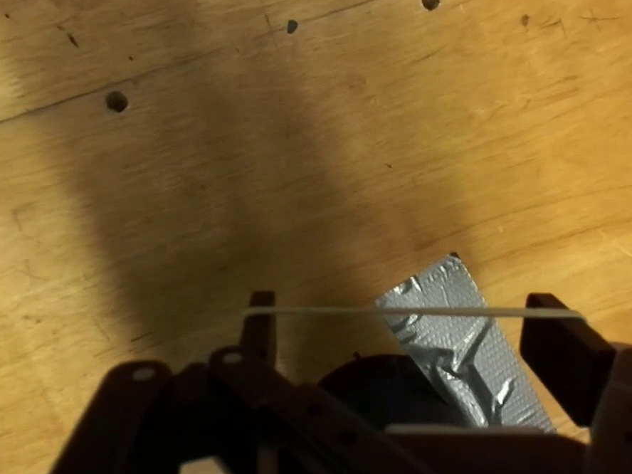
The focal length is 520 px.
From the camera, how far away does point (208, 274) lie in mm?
246

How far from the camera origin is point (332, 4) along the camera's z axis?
244 mm

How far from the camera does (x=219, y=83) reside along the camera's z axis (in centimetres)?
24.0

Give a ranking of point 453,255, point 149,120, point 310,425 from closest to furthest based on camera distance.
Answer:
point 310,425, point 149,120, point 453,255

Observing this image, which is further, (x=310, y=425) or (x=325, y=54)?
(x=325, y=54)

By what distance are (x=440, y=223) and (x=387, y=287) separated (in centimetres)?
4.1

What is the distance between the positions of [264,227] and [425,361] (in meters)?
0.10

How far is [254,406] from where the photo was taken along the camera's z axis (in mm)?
96

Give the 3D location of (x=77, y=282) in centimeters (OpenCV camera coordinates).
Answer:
(-11.1, 2.1, 23.9)

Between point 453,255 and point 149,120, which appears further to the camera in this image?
point 453,255

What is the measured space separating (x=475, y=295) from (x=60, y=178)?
20.5 cm

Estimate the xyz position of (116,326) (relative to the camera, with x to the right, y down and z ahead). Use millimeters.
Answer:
(-94, 42, 242)

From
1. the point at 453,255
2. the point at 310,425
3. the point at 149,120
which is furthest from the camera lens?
the point at 453,255

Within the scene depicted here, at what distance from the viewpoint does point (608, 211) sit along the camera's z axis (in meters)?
0.27

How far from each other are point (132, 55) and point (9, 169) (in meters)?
0.08

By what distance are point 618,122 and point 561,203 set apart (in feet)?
0.16

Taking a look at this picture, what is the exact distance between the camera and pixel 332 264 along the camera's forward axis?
253mm

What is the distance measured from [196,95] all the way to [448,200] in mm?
130

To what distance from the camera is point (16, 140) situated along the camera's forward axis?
0.760 ft

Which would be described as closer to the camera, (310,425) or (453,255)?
(310,425)

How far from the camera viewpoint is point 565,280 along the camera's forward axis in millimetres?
267

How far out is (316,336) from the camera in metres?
0.25

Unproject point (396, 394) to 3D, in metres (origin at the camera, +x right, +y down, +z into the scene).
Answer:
(0.039, 0.076, 0.251)
